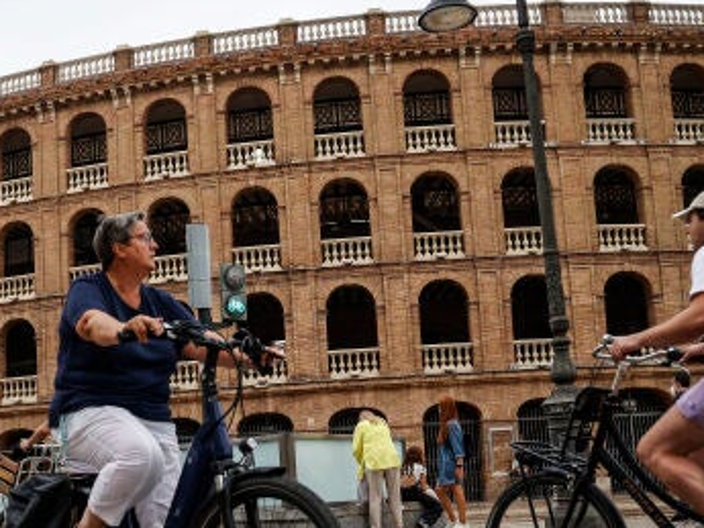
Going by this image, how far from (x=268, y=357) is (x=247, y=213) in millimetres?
29079

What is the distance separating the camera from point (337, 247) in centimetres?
3148

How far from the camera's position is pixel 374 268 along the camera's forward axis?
30263mm

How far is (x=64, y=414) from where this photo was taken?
411 centimetres

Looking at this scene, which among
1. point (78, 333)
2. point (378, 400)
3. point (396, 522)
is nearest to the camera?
point (78, 333)

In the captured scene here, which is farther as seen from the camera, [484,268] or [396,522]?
[484,268]

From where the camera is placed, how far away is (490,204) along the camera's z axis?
3071 centimetres

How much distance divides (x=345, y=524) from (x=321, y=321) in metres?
14.2

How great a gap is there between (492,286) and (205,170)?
9179 mm

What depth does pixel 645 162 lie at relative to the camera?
3152cm

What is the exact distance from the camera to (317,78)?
3138 cm

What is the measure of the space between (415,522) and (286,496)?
46.6 feet

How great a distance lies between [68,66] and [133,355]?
3113 cm

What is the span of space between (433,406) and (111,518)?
26.0m

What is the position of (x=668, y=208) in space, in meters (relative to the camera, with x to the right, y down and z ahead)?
(9.14, -1.58, 31.30)

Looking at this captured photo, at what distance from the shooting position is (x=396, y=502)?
16.0 meters

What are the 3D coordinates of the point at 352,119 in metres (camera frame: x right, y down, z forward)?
(-0.02, -4.47, 32.52)

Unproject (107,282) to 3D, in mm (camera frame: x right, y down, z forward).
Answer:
(-1014, 75, 4260)

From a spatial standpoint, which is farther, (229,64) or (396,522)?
(229,64)

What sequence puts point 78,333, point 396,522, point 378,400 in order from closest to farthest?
point 78,333 < point 396,522 < point 378,400

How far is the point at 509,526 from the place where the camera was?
5.14 metres

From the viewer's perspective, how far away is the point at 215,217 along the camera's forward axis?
30987mm

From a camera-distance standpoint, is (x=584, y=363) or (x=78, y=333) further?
(x=584, y=363)
